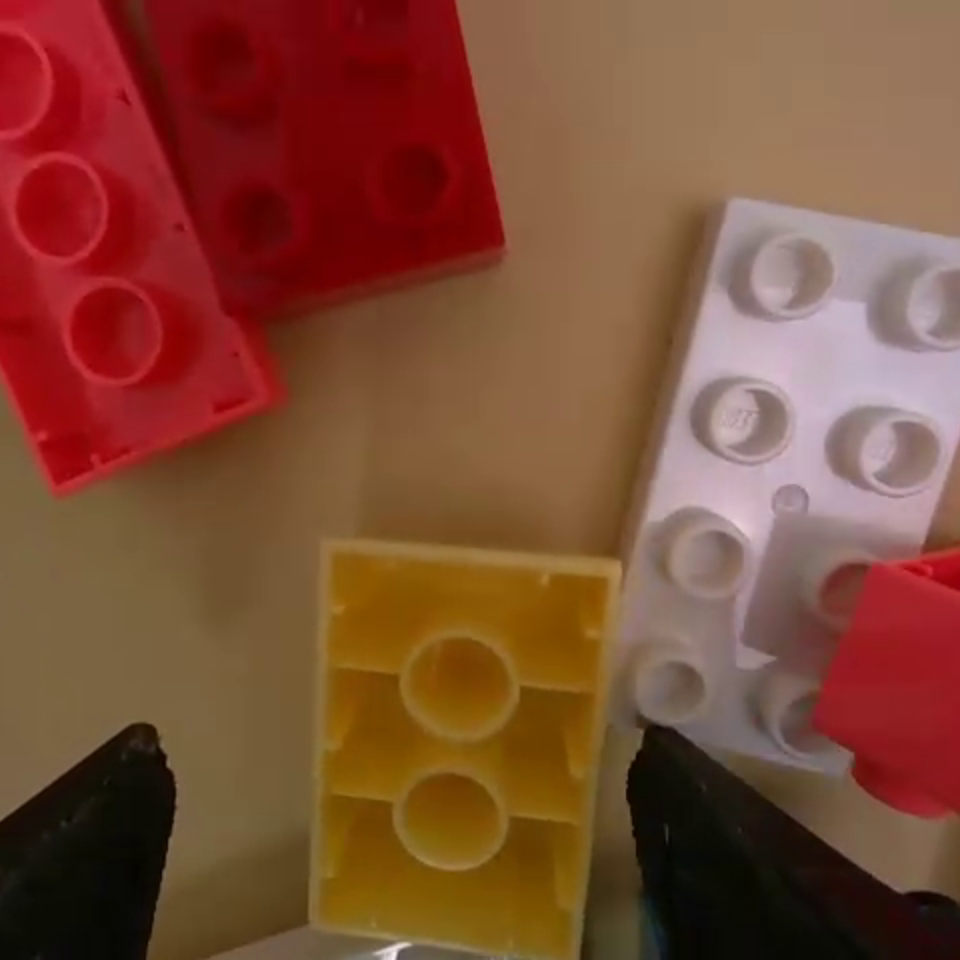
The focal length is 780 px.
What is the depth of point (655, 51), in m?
0.093
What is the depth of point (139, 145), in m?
0.095
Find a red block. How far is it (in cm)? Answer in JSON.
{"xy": [9, 105], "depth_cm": 9.8}
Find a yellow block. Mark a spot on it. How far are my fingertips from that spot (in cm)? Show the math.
Where the fingertips would meet: at (397, 771), depth ≈ 9.5 cm
Yellow block: at (405, 739), depth ≈ 8.8 cm
Ahead = object depth - fingertip depth = 8.8 - 9.5 = -0.7 cm
Right of the fingertips ≈ 0.1 cm
Down from the fingertips ≈ -0.6 cm
Total distance = √(ahead² + right² + down²) = √((-0.7)² + 0.1² + (-0.6)²) = 0.9 cm
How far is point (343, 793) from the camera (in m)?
0.088
